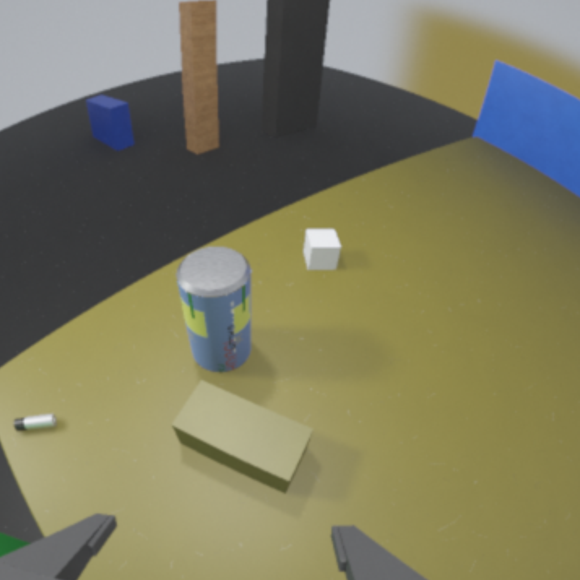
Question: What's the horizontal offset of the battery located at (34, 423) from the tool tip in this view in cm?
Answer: 23.5 cm left

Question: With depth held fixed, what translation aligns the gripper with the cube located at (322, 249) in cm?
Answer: 7.9 cm right; 15.1 cm up

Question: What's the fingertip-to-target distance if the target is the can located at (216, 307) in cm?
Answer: ~22.5 cm

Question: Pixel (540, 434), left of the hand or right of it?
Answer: right

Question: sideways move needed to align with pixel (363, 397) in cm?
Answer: 11.1 cm right

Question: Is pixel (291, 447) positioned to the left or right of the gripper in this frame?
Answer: right

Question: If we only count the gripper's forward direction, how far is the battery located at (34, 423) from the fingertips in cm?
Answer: ~21.5 cm

